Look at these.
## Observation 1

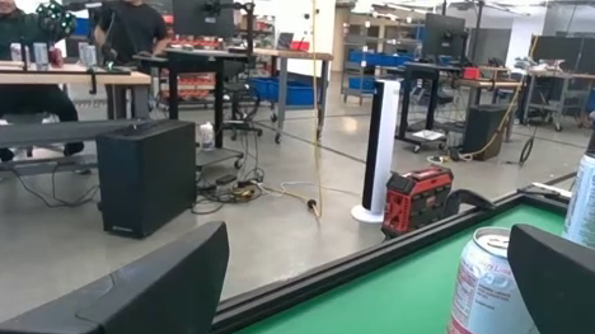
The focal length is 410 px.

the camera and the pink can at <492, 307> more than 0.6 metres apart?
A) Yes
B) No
B
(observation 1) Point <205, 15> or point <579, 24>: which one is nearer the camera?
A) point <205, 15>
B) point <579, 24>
A
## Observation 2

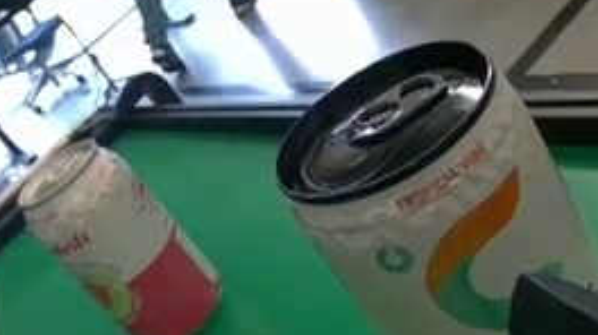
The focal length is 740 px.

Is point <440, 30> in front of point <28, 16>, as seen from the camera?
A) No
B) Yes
B
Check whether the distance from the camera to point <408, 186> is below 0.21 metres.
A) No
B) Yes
B
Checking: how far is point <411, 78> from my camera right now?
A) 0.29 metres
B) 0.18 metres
B
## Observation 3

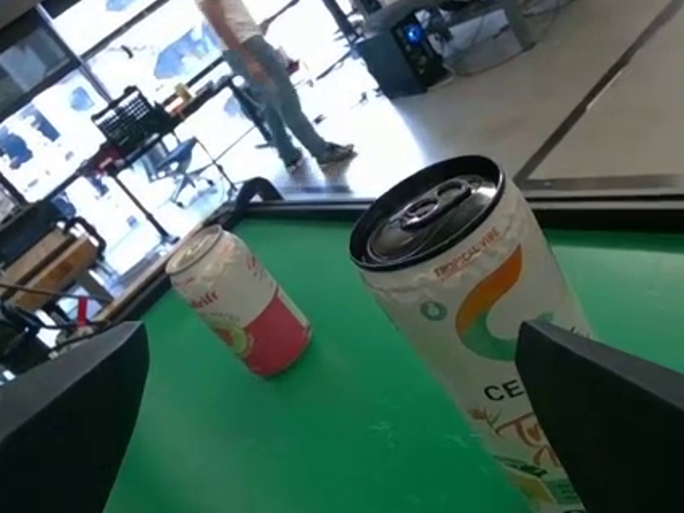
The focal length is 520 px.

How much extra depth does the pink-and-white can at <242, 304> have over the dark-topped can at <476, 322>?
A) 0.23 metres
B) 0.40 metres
A
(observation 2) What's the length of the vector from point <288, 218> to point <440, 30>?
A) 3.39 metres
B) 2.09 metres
B
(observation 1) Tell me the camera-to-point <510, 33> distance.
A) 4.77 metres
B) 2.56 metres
A
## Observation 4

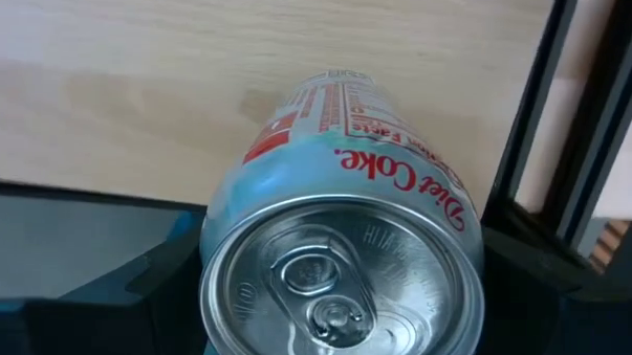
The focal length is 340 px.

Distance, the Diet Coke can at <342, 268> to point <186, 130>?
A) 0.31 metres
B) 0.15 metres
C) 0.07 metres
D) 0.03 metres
B
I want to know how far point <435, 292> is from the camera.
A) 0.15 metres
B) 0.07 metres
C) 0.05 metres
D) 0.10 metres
B
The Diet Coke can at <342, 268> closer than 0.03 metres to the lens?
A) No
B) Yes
A
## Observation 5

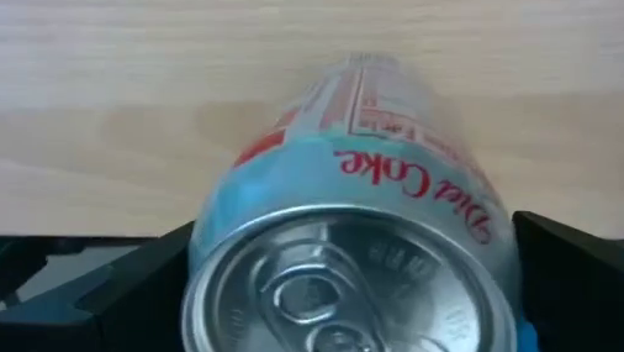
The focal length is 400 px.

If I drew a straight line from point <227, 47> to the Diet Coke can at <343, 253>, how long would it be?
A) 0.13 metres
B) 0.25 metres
A
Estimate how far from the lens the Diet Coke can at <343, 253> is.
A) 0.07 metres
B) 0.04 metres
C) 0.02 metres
A
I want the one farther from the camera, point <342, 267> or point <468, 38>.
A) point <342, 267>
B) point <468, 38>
B
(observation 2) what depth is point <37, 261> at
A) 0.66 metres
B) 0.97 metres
A
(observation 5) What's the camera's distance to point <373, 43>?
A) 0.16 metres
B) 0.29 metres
A
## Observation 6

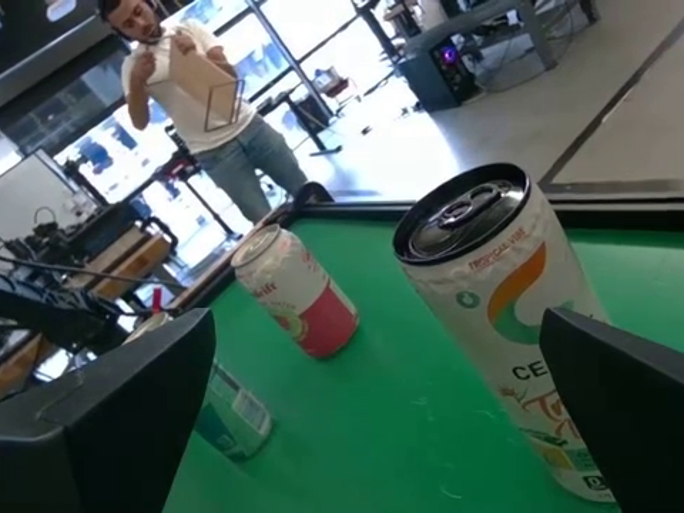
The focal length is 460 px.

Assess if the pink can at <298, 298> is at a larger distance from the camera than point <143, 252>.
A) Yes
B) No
B
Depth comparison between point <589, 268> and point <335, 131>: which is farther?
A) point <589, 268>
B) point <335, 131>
B
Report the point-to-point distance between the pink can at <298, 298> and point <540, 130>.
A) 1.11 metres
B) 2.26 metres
B
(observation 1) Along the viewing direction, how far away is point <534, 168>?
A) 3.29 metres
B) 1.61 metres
A
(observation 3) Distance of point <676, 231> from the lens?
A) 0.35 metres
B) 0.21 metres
A
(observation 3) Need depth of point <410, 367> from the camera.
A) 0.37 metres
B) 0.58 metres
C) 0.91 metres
A
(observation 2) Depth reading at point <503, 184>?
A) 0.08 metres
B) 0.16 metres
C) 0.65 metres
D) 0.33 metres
B
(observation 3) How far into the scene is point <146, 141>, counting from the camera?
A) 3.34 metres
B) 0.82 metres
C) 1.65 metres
A
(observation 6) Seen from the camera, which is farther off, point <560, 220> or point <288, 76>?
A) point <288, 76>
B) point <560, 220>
A
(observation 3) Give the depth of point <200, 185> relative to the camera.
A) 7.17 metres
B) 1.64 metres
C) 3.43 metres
C
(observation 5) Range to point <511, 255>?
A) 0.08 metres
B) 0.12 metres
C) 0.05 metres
A
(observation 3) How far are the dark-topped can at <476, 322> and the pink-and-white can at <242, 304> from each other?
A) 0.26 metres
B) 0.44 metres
A
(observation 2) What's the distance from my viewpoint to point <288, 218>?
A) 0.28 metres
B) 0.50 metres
B
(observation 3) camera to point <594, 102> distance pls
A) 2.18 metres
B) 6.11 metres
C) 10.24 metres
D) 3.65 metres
A
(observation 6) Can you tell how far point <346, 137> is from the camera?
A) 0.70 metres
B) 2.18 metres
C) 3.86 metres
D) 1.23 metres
C
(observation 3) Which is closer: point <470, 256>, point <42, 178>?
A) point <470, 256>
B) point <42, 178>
A
